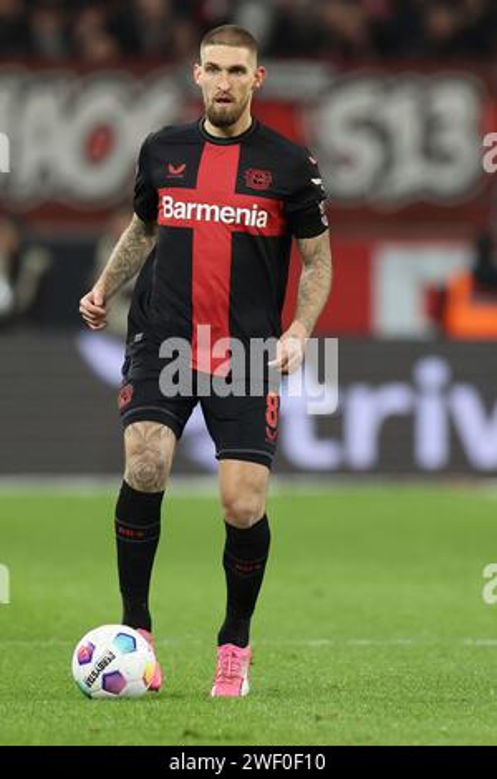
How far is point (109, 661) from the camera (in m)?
7.477
